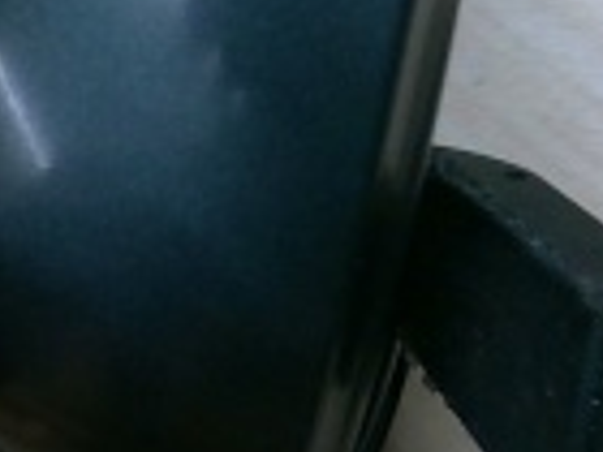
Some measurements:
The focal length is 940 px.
Question: How far is the curved handle seen at x=183, y=66 from me, looking through this camera?
a: 21.0 cm
b: 11.6 cm
c: 37.7 cm
d: 6.5 cm
Answer: d

Question: does the camera sit more than 5 cm from the surface at x=114, y=208
a: No
b: Yes
Answer: b

Question: Distance of the surface at x=596, y=320 relative to the curved handle seen at x=183, y=66?
a: 6.9 cm
b: 3.5 cm
Answer: b

Question: Camera distance of the surface at x=157, y=75?
a: 6.5 cm
b: 12.0 cm
Answer: a

Question: How far is it from the surface at x=299, y=148 over to the surface at x=157, y=75, in centimetres?
Answer: 1.1 cm

Question: What's the straight distance from the surface at x=351, y=19 over to the surface at x=527, y=195?
a: 3.3 cm
b: 0.8 cm
c: 1.6 cm
Answer: a

Question: is the surface at x=527, y=195 nearer to camera compared to the surface at x=299, y=148
a: Yes
b: No
Answer: b

